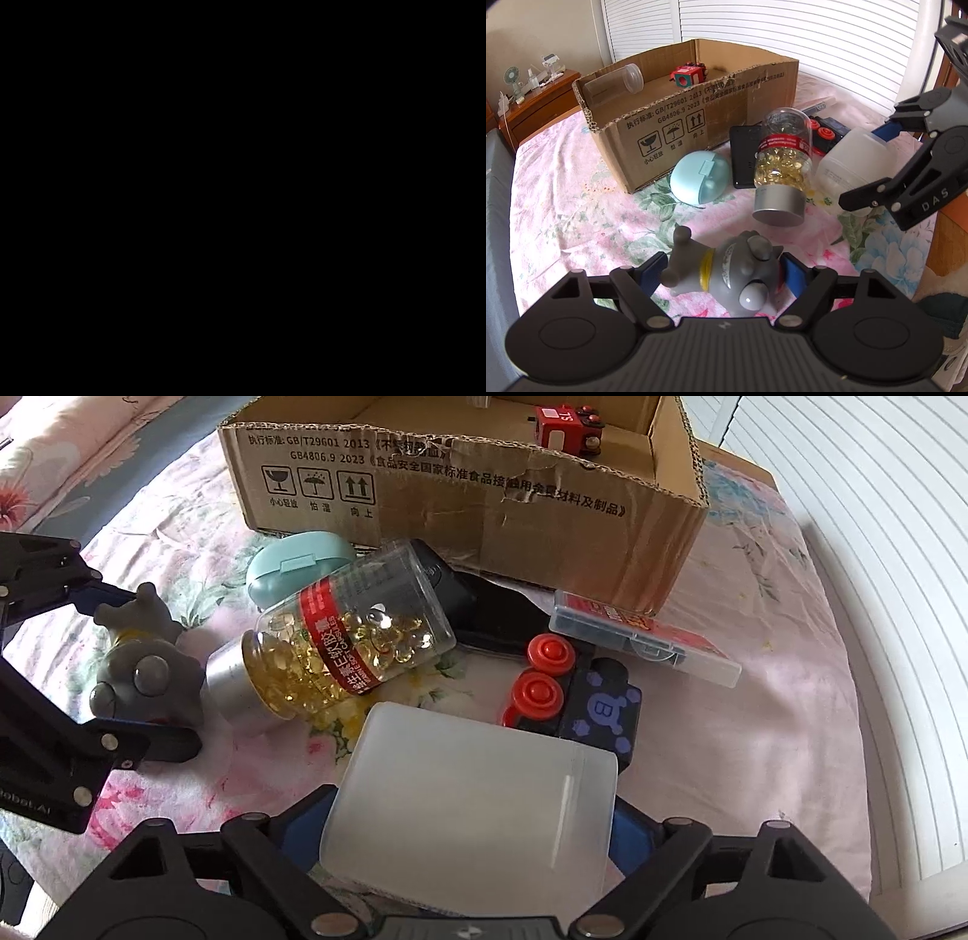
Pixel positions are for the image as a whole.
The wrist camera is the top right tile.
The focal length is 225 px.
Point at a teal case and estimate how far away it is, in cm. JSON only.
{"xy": [700, 178], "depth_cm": 18.4}
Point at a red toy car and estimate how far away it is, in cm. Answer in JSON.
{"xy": [689, 77], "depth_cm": 29.8}
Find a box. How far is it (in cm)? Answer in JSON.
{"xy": [697, 127], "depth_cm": 20.3}
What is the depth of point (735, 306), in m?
0.114
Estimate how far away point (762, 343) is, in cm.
5.0
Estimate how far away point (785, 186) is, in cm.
15.1
